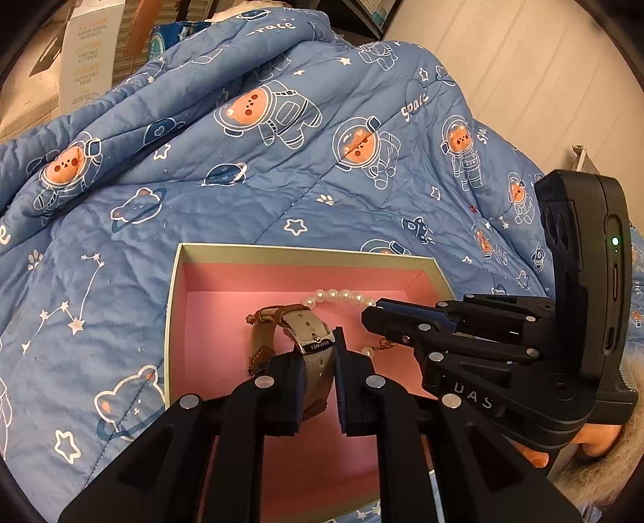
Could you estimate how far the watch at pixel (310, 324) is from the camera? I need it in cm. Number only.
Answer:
10.6
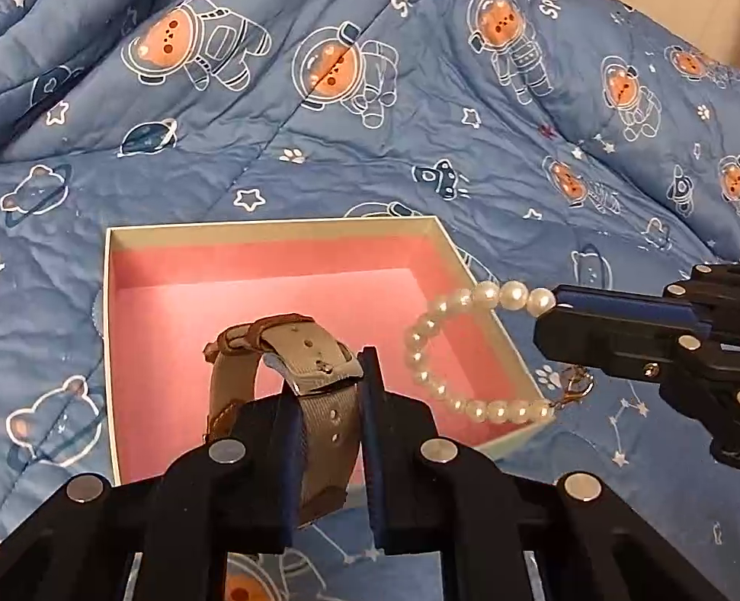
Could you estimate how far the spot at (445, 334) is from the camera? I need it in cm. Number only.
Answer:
29.9
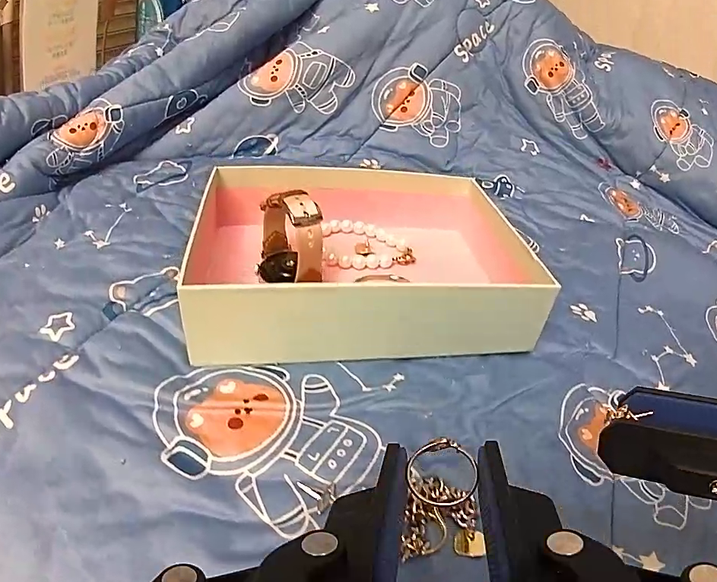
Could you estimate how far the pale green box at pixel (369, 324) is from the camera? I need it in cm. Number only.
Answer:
23.2
